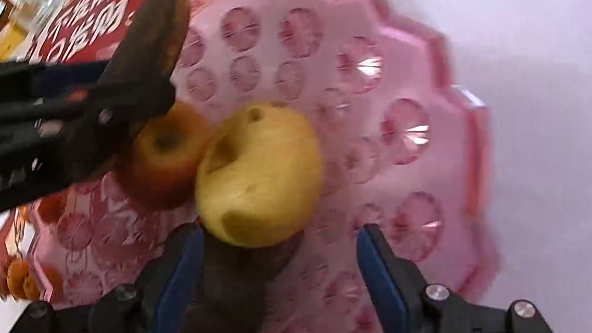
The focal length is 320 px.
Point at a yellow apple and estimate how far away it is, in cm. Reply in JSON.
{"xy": [259, 172], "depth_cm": 13.2}
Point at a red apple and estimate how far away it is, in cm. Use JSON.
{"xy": [158, 167], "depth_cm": 16.2}
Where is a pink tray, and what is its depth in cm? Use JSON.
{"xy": [311, 42], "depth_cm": 17.3}
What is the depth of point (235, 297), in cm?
12.4
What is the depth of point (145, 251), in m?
0.210
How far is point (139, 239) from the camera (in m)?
0.216
